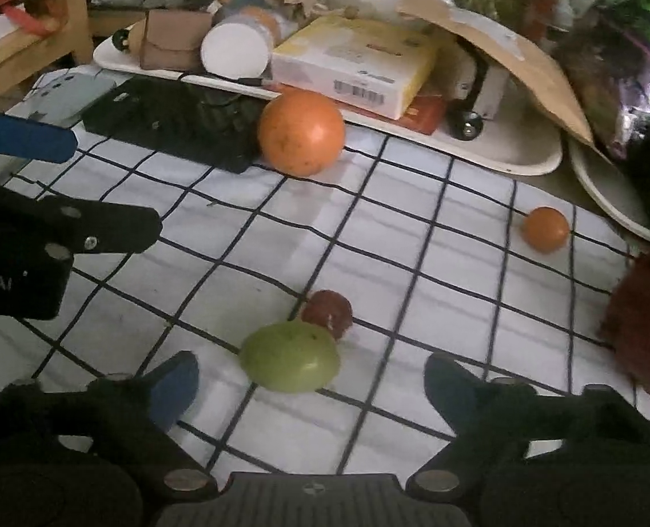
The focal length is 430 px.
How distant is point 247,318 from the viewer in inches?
7.43

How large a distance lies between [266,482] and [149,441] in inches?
0.97

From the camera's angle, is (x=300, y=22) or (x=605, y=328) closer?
(x=605, y=328)

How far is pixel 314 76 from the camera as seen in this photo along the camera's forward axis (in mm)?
294

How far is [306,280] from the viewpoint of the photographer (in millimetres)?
205

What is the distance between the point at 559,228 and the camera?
0.730 feet

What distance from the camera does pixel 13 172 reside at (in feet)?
0.785

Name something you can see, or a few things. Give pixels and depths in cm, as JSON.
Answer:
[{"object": "small dark-red fruit", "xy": [326, 310], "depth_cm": 17.9}, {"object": "black-gridded white tablecloth", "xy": [432, 257], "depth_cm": 22.2}, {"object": "large orange", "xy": [302, 133], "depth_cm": 22.8}, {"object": "round green fruit", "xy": [290, 355], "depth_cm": 15.7}]

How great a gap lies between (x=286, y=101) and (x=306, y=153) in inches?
1.31

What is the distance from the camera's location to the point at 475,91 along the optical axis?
299 mm

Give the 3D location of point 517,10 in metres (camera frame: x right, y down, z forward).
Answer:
(0.180, -0.234, 0.318)

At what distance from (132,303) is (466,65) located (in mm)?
286

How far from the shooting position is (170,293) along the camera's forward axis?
0.194m

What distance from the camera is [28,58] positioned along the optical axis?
0.531m

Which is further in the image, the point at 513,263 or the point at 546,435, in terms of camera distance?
the point at 513,263

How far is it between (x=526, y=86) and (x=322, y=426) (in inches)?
9.10

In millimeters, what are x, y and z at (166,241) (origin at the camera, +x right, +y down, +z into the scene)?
(-83, -11, 213)

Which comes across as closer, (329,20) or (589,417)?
(589,417)
